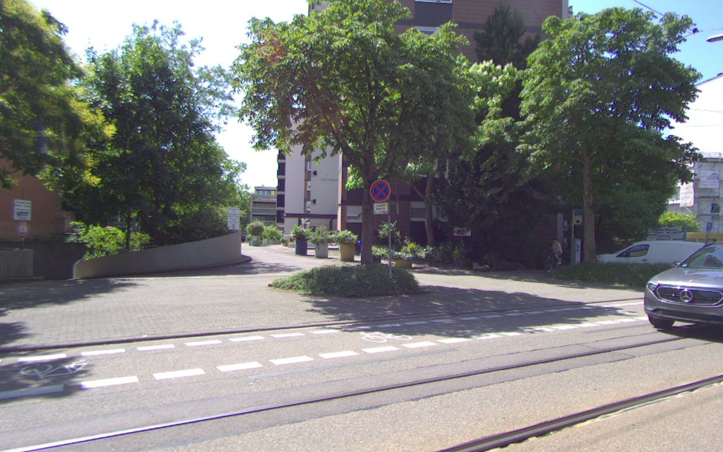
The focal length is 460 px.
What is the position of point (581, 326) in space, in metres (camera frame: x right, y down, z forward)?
(3.84, 1.70, 8.11)

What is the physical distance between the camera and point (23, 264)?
45.3ft

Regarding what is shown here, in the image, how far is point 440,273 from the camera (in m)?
19.1

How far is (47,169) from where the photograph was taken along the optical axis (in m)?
16.9

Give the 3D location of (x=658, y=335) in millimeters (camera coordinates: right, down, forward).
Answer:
(4896, 1744, 7689)

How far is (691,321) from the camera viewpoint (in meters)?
9.27

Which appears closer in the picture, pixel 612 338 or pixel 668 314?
pixel 612 338

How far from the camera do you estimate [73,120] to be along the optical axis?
14.6 metres

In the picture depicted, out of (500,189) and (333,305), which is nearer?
(333,305)

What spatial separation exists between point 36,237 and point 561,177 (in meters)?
34.8

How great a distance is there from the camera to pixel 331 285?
12.4 m

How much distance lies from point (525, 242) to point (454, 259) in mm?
4484

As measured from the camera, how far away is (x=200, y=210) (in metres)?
25.3

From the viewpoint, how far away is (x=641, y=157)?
19.4 m

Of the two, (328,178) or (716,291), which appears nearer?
(716,291)

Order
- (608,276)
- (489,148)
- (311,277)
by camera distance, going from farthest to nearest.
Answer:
(489,148) → (608,276) → (311,277)

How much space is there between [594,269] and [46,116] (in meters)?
21.1

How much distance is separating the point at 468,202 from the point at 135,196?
15.1 metres

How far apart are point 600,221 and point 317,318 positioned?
26475 mm

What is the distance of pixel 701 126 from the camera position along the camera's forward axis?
231ft

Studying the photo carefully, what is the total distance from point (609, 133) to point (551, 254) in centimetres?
604

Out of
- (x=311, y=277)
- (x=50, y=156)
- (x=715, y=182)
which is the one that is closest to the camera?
(x=311, y=277)

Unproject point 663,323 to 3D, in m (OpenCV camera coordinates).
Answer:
(5.81, 1.80, 8.98)
